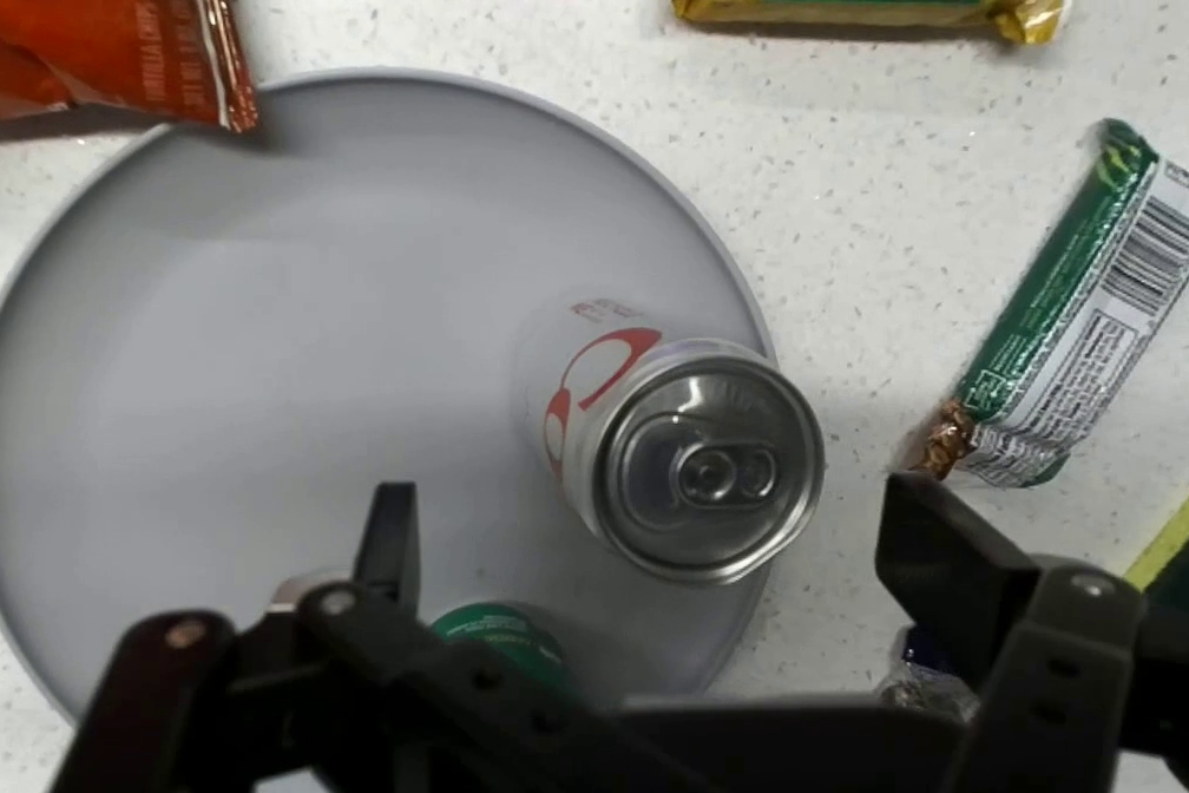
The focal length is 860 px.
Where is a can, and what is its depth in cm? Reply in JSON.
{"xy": [671, 428], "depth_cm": 19.4}
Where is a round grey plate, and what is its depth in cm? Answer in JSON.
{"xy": [277, 290], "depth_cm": 27.5}
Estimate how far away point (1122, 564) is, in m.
0.338
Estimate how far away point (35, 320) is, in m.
0.264
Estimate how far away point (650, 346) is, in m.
0.204
